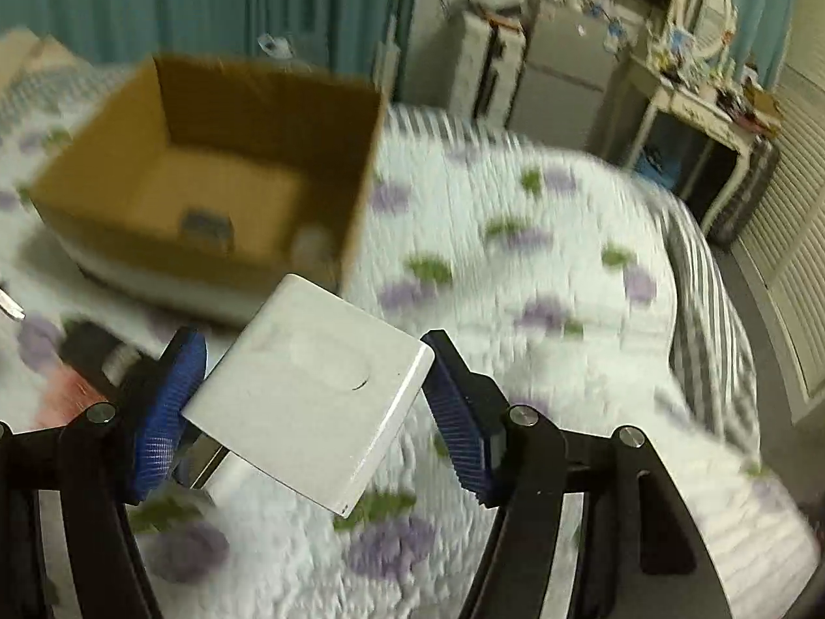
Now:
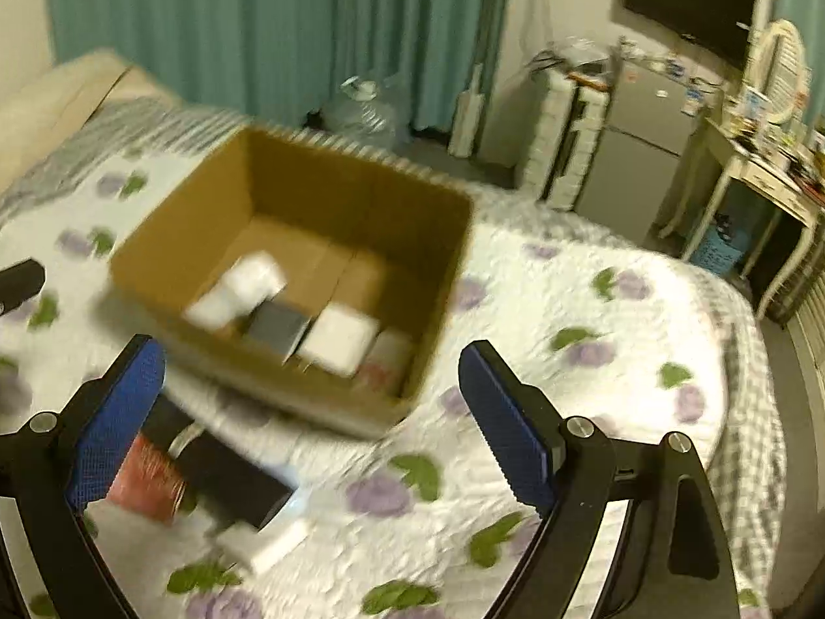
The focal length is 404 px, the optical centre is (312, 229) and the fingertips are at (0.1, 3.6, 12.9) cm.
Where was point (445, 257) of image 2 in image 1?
[361, 155]
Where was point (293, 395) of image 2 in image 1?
[225, 293]
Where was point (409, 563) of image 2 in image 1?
[375, 471]
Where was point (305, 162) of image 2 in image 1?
[214, 82]
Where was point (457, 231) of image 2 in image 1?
[370, 128]
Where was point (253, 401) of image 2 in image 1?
[183, 315]
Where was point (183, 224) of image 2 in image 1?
[102, 148]
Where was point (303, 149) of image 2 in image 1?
[211, 69]
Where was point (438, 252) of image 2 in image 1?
[355, 154]
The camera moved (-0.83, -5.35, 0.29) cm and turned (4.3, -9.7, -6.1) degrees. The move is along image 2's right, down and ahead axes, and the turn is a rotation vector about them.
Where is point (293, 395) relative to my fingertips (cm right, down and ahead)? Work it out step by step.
Same point in image 1: (225, 293)
Lens distortion: too large to triangulate
Estimated depth ≈ 23.9 cm
Right of the camera ≈ -1.2 cm
Down from the camera ≈ 10.5 cm
From the fingertips = (right, down, depth) − fingertips = (-1.2, 10.5, 23.9) − (0.1, 3.6, 12.9) = (-1.3, 6.9, 11.0) cm
Would the fingertips close on that exact spot? no
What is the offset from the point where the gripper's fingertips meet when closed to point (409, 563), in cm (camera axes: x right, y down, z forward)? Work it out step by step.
Same point in image 1: (375, 471)
Lens distortion: too large to triangulate
Estimated depth ≈ 19.4 cm
Right of the camera ≈ 6.5 cm
Down from the camera ≈ 22.3 cm
From the fingertips = (right, down, depth) − fingertips = (6.5, 22.3, 19.4) − (0.1, 3.6, 12.9) = (6.4, 18.7, 6.5) cm
Would the fingertips close on that exact spot? no
